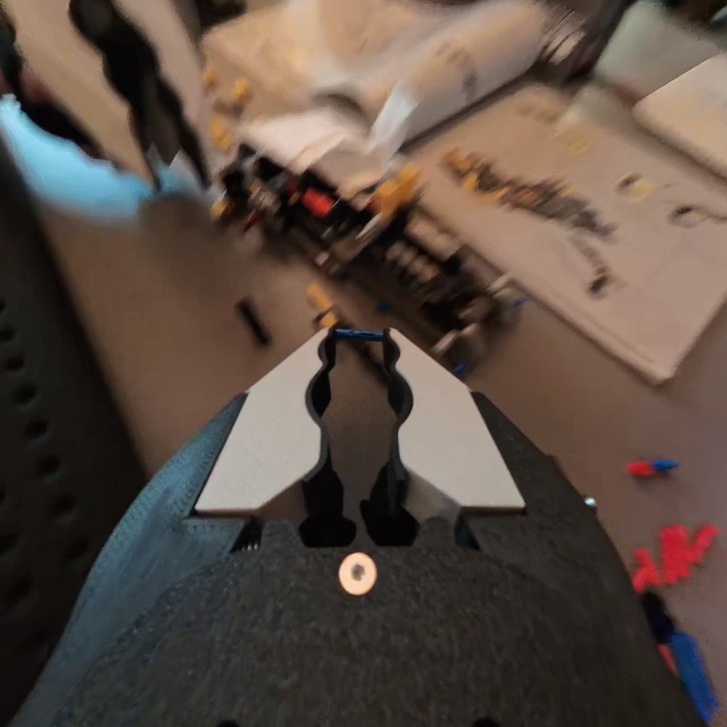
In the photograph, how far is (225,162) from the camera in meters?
0.258

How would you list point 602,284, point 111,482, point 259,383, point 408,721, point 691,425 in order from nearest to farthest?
point 408,721 → point 259,383 → point 111,482 → point 691,425 → point 602,284

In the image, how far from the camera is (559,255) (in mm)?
224

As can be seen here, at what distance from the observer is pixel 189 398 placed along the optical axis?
0.182 meters

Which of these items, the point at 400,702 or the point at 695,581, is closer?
the point at 400,702

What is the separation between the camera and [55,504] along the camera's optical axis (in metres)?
0.142

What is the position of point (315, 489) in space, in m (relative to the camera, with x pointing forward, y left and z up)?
(0.071, 0.011, -0.030)

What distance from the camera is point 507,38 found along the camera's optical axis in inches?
10.09

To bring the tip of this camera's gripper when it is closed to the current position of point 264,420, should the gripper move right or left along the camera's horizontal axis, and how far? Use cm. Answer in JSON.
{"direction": "left", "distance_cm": 2.7}

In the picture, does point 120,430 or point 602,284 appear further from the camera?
point 602,284

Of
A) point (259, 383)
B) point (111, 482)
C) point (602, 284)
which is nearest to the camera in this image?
point (259, 383)

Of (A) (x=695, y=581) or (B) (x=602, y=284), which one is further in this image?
(B) (x=602, y=284)

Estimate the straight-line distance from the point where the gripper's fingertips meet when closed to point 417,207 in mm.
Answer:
149

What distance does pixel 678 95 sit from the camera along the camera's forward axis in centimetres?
29.6

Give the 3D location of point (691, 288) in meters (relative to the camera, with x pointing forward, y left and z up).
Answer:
(0.214, -0.231, 0.053)

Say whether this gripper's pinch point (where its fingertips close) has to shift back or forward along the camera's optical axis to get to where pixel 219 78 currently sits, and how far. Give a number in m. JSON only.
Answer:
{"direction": "forward", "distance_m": 0.149}

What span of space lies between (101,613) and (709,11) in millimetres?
2775

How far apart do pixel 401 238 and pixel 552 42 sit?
295 mm

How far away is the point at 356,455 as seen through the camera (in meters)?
0.172

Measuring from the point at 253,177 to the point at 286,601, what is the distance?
0.816 feet

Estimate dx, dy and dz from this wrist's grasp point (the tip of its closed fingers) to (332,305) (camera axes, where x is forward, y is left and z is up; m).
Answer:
(0.054, 0.020, 0.024)

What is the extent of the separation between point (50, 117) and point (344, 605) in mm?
252

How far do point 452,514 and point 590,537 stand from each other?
26 millimetres

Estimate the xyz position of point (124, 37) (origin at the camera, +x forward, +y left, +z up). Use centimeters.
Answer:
(14.9, 11.7, 16.0)

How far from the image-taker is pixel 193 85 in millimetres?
150

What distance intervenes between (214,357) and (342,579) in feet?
0.569

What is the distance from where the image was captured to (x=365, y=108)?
0.227 meters
